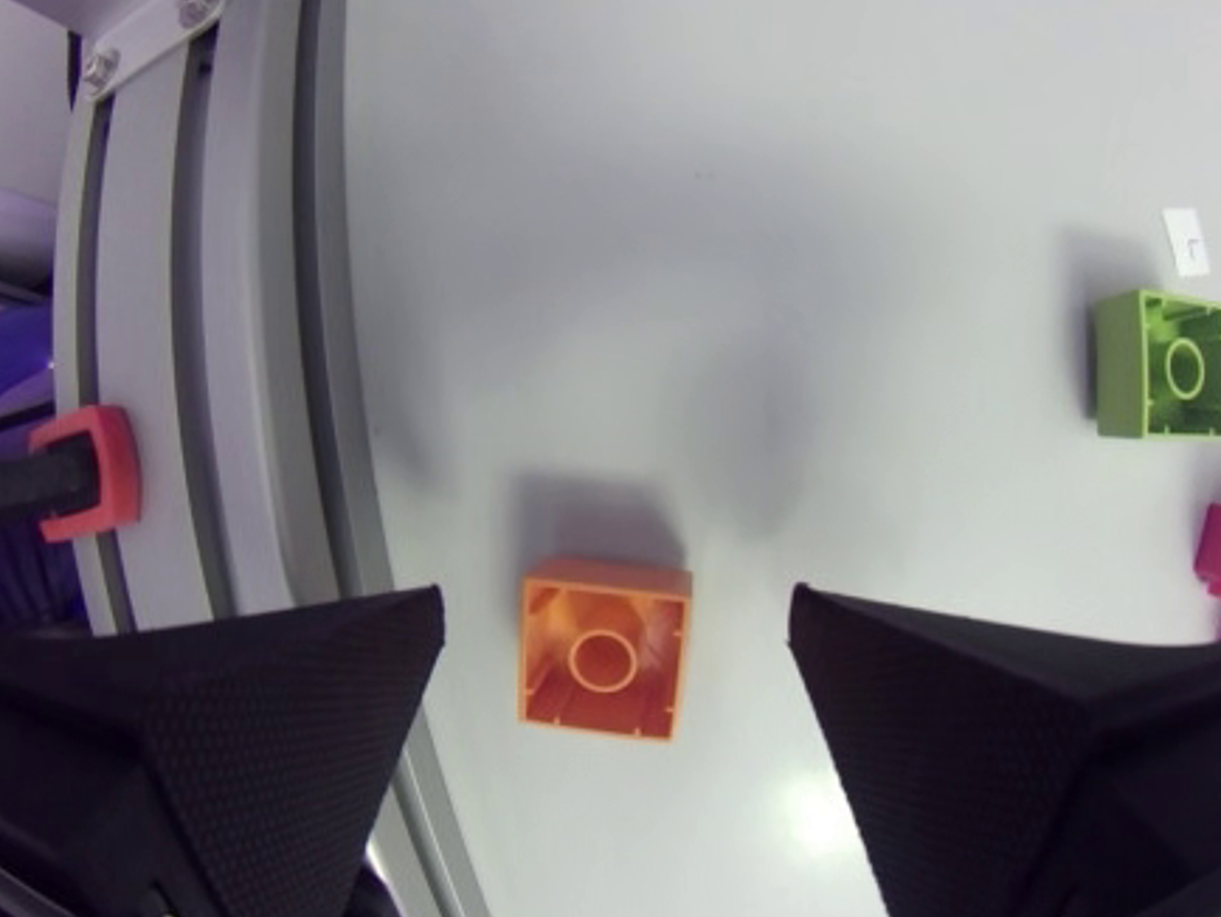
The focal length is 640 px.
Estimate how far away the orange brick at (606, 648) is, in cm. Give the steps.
Actual size ≈ 3.1 cm
Edges: (522, 642), (685, 655)
Size in the image = sqrt((685 - 522)^2 + (655 - 642)^2) = 164 px
Distance = focal length * actual size / size in the image = 640 * 3.1 / 164 = 12.1 cm
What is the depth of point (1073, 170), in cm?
12.0
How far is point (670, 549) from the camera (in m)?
0.14
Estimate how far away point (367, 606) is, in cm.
8.1
